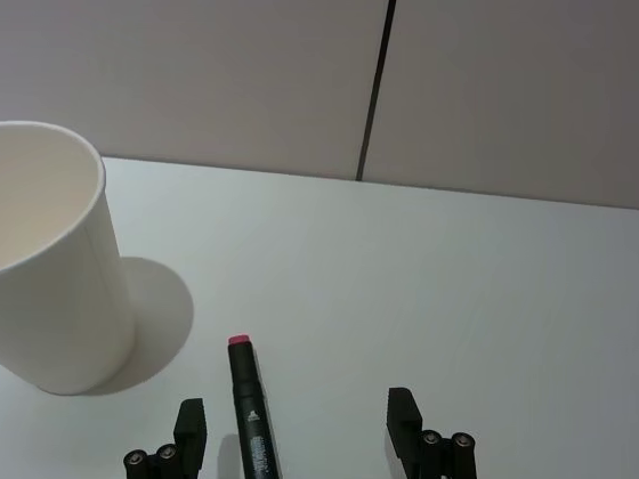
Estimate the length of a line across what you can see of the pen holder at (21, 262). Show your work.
Actual size ≈ 12.5 cm
Edges: (29, 122), (29, 381)
Size in the image = 381 − 122 = 259 px
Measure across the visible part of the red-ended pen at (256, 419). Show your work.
Actual size ≈ 1.5 cm
Edges: (238, 422), (268, 418)
Size in the image = √((268 − 238)² + (422 − 418)²) = 30 px
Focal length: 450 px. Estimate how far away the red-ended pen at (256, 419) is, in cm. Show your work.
Depth = focal length × actual size / size in the image = 450 × 1.5 / 30 = 22.5 cm
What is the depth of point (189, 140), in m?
0.340
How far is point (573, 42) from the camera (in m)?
0.255
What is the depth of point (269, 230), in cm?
32.4
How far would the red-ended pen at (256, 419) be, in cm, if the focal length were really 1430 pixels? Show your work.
Depth = focal length × actual size / size in the image = 1430 × 1.5 / 30 = 71.5 cm
